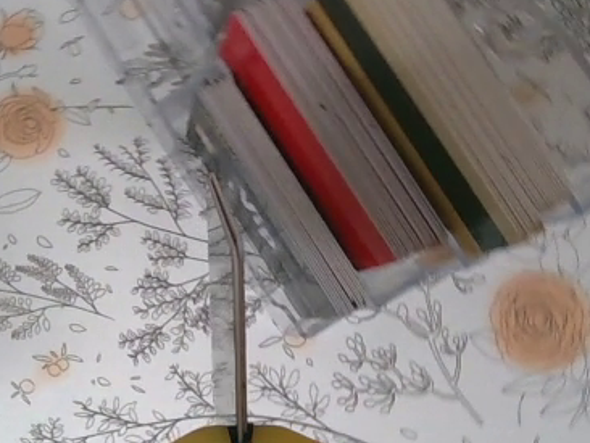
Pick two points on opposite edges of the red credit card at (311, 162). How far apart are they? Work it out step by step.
True size ≈ 8.4 cm
Edges: (226, 29), (377, 265)
Apparent size = sqrt((377 - 226)^2 + (265 - 29)^2) = 280 px
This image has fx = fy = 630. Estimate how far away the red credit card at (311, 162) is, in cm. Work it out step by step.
Depth = focal length * true size / apparent size = 630 * 8.4 / 280 = 18.9 cm
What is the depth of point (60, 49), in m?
0.258
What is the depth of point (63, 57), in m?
0.258
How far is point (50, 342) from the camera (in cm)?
25.1
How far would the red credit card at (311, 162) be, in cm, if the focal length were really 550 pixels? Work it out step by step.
Depth = focal length * true size / apparent size = 550 * 8.4 / 280 = 16.5 cm
